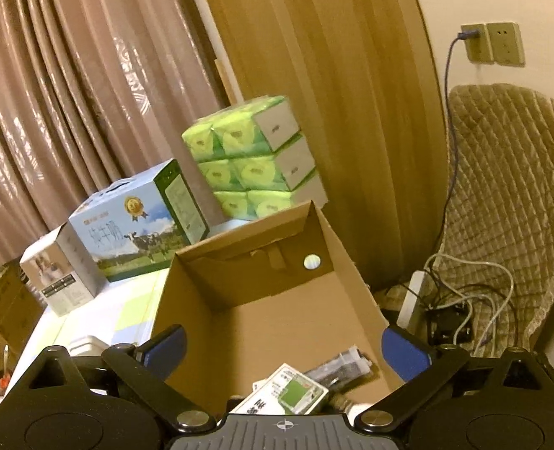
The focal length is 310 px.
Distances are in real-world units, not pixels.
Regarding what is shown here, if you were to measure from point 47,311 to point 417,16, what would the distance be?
127.0cm

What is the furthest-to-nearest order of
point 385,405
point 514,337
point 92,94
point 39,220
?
point 39,220 > point 92,94 > point 514,337 > point 385,405

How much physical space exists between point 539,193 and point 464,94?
0.27 meters

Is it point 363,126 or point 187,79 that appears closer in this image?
point 363,126

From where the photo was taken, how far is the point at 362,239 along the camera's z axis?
0.84 meters

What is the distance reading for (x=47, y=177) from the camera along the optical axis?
1.35 metres

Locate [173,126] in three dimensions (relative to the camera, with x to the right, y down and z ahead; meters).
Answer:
(-0.489, -0.474, 1.391)

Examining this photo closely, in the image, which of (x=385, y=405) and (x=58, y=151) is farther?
(x=58, y=151)

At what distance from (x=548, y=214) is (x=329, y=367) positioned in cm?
47.2

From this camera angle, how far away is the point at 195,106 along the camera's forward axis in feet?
4.58

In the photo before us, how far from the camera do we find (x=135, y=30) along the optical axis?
116.9 centimetres

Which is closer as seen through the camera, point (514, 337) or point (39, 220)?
point (514, 337)

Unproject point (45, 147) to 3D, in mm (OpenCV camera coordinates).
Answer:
(-1198, -435, 1281)

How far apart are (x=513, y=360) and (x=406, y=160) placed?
0.80m

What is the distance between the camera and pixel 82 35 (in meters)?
1.11

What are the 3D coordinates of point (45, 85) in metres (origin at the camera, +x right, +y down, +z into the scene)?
(-1.128, -0.716, 1.120)

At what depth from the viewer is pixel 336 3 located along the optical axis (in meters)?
0.58

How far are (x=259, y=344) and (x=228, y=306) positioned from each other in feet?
0.32

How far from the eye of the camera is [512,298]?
537mm

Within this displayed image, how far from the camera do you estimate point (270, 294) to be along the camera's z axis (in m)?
0.48

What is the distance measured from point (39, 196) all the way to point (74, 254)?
1086 millimetres

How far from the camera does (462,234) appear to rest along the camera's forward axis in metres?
0.71

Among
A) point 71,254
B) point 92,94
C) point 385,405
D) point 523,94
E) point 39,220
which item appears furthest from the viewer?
point 39,220
